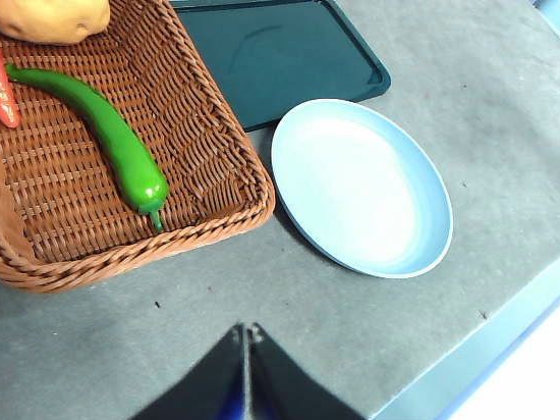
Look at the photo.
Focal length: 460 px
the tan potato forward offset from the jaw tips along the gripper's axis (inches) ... 10.9
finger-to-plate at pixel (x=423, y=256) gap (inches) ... 13.7
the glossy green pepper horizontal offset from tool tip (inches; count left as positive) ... 4.0
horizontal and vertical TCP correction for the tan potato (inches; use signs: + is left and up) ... (5.9, 4.4)
